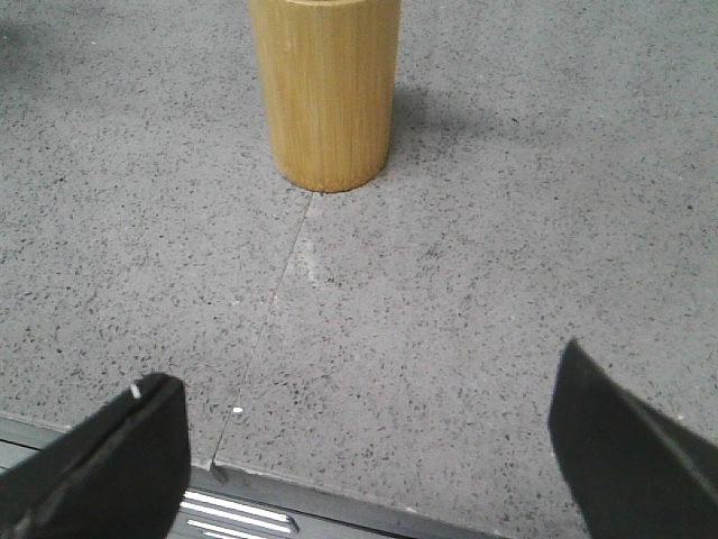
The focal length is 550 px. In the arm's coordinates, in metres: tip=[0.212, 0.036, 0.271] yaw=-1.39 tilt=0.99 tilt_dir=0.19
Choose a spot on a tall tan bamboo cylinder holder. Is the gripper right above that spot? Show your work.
Tall tan bamboo cylinder holder: at (325, 51)
Going straight down, the gripper lands: below the image
Offset right in the image ≈ -0.017 m
Offset up in the image ≈ 0.200 m
Image right, in the arm's axes = (cos(yaw), sin(yaw)) = (cos(-1.39), sin(-1.39)) = (0.180, -0.984)
Image up, in the arm's axes = (-sin(yaw), cos(yaw)) = (0.984, 0.180)
Move = offset right · image right + offset up · image up = -0.017 · (0.180, -0.984) + 0.200 · (0.984, 0.180) = (0.194, 0.053) m
New position = tip + move = (0.212, 0.036) + (0.194, 0.053) = (0.406, 0.089) m
Length of the move = √(0.194² + 0.053²) = 0.201 m
Lined up (within 0.02 m)? 0.201 ≥ 0.02, so no
